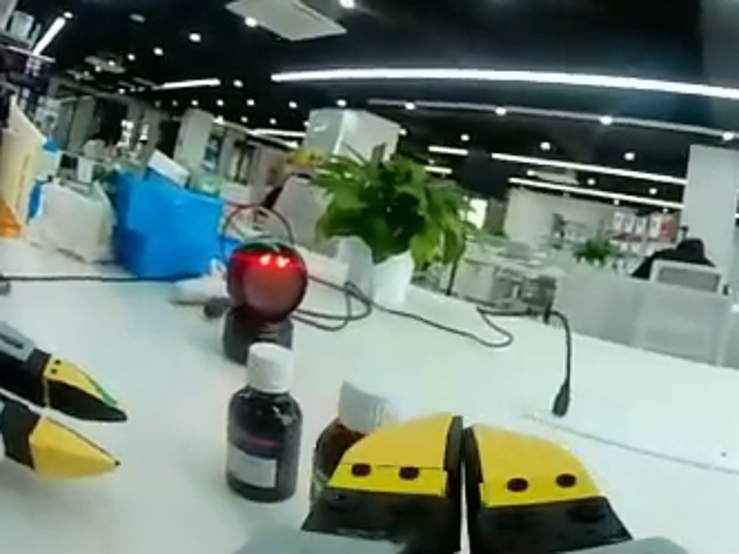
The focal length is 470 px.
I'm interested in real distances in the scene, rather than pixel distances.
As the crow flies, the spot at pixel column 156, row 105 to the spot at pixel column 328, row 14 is 9.1 ft.
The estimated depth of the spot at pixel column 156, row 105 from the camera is 17.0 ft.
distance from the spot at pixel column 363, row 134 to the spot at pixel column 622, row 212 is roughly 9.0 ft
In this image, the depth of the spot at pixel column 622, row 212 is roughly 13.9 ft.
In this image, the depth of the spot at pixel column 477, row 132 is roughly 15.5 ft.
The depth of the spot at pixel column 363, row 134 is 14.6 ft.
